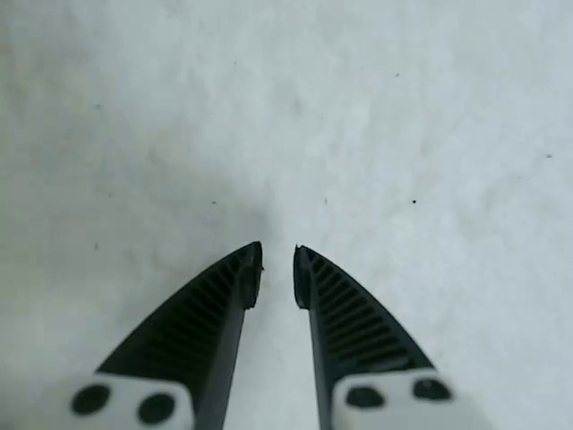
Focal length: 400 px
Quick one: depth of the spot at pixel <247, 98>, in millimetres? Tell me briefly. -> Looking through the camera, the spot at pixel <247, 98> is about 168 millimetres away.
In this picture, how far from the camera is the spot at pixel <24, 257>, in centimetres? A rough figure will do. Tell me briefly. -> The distance between the lens and the spot at pixel <24, 257> is 16 centimetres.
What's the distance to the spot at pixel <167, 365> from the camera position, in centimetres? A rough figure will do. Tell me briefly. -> The distance from the camera to the spot at pixel <167, 365> is 8 centimetres.
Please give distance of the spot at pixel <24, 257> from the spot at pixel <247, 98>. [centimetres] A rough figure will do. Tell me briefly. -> From the spot at pixel <24, 257> to the spot at pixel <247, 98> it is 11 centimetres.
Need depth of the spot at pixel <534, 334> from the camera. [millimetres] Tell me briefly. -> Measured from the camera, the spot at pixel <534, 334> is 205 millimetres away.
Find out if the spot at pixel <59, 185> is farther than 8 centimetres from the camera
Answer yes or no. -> yes
